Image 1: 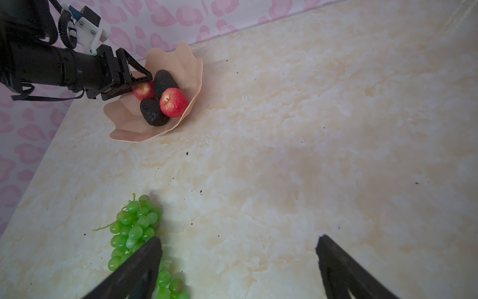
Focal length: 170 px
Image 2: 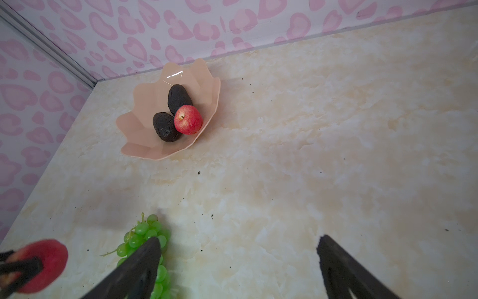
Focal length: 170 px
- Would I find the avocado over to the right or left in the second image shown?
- Left
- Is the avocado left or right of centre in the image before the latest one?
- Left
